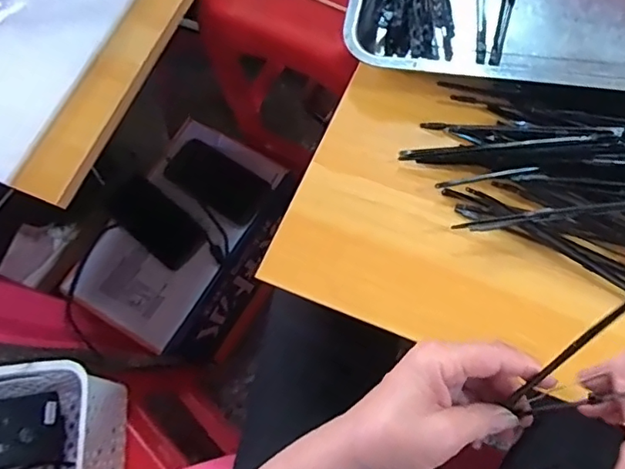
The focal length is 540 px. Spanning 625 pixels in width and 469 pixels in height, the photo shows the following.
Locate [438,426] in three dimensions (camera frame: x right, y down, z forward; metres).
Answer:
(0.076, 0.114, 0.315)

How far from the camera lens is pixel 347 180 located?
0.465m

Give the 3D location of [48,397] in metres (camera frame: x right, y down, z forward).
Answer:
(-0.304, 0.195, 0.731)

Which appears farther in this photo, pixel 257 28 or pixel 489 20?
pixel 257 28

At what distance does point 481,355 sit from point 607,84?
25.7 cm

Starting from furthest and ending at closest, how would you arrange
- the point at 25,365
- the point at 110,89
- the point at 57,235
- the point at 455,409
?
1. the point at 57,235
2. the point at 25,365
3. the point at 110,89
4. the point at 455,409

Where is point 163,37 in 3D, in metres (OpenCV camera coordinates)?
(-0.150, -0.210, 0.618)

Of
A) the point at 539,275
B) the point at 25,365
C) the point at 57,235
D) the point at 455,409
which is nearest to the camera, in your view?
the point at 455,409

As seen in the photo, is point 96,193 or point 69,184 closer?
point 69,184

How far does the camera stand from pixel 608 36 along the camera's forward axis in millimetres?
448

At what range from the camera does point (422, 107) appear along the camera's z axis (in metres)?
0.472

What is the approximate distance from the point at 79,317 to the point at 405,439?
27.46 inches

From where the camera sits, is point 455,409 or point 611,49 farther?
point 611,49

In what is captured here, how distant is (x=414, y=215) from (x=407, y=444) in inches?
7.49

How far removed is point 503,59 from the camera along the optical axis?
0.465 m

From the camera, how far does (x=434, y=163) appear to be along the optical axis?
45.2 cm

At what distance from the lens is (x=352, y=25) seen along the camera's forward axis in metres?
0.471

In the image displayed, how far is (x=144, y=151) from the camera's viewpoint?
3.460ft

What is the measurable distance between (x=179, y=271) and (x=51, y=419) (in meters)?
0.247

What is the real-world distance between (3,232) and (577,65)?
2.228ft

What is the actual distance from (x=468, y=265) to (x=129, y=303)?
0.589 meters

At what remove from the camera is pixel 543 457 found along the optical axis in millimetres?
422

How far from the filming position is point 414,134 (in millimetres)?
467
